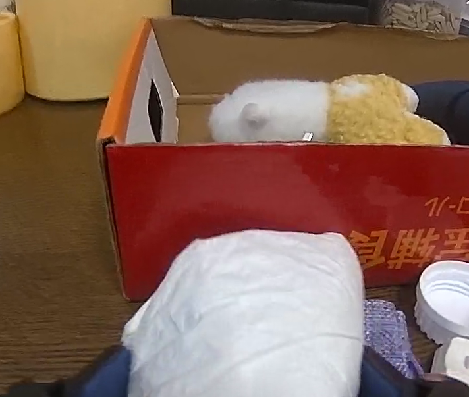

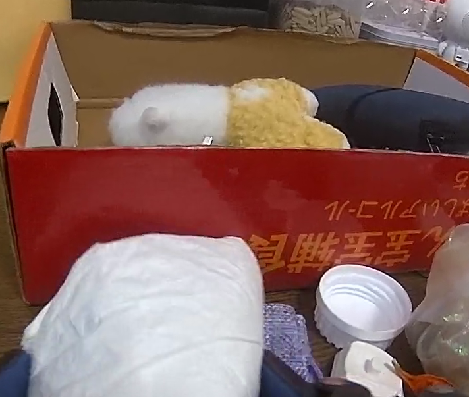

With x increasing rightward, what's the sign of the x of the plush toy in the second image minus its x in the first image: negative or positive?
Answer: Negative.
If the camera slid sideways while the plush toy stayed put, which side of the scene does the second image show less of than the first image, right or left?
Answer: Left.
